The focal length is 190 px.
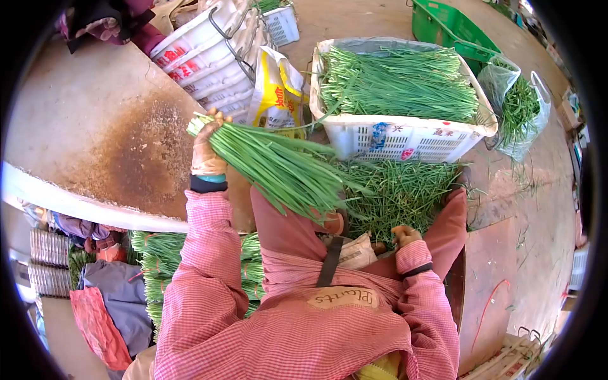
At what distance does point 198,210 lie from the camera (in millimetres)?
292

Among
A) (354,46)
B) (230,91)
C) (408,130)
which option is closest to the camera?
(408,130)

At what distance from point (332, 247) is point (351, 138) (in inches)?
14.40

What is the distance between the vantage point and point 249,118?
26.10 inches

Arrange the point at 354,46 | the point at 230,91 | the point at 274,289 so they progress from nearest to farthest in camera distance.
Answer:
the point at 274,289
the point at 230,91
the point at 354,46

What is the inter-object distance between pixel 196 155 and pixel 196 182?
0.048 m

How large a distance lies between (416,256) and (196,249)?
0.439m

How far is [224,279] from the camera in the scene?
29.5cm

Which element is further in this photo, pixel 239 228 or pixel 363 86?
pixel 239 228

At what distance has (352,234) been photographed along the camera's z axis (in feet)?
2.527

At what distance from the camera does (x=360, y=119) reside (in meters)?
0.493

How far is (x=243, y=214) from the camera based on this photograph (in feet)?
2.378

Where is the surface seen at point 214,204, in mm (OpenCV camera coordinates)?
(-137, 21, 297)

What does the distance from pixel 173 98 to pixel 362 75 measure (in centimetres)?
61.2

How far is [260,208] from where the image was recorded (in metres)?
0.468

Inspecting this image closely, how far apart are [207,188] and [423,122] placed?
1.855ft

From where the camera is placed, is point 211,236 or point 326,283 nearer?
point 211,236

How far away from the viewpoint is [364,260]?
1.590ft

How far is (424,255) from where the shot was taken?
35.0 centimetres

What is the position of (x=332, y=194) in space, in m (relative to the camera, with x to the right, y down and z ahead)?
(0.072, 0.005, 0.402)

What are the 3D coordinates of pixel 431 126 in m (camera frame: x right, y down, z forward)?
(0.389, -0.192, 0.448)

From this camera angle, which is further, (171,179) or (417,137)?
(417,137)

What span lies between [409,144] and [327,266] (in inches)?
19.60
